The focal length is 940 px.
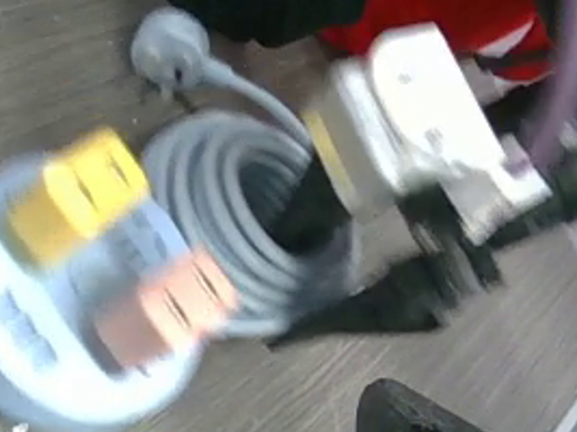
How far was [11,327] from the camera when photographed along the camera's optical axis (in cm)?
32.9

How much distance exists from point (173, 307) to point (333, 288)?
106 mm

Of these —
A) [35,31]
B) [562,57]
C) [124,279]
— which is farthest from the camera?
[35,31]

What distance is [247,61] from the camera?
21.13 inches

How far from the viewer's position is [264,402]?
459mm

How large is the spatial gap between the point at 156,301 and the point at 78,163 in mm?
57

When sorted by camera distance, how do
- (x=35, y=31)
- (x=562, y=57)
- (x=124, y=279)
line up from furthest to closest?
(x=35, y=31) → (x=124, y=279) → (x=562, y=57)

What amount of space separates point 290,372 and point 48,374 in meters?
0.171

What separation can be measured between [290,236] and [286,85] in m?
0.167

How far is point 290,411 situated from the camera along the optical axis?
0.471m

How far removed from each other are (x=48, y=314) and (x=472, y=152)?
16.0 centimetres

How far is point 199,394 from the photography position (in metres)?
0.430

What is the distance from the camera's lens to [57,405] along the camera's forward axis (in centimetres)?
33.7

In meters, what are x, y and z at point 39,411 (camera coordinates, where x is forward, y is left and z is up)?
(0.338, 0.093, -0.074)

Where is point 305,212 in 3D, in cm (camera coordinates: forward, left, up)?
(40.0, -0.6, 0.1)

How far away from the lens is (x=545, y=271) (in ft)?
2.362

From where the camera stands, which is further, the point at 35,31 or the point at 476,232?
the point at 35,31

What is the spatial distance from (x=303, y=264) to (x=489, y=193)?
0.133 m

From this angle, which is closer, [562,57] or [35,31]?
[562,57]

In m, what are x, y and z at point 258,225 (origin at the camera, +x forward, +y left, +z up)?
(0.419, 0.015, -0.005)

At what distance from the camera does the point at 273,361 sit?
0.474m

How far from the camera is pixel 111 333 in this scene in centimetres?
35.0

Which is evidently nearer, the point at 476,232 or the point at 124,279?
the point at 476,232
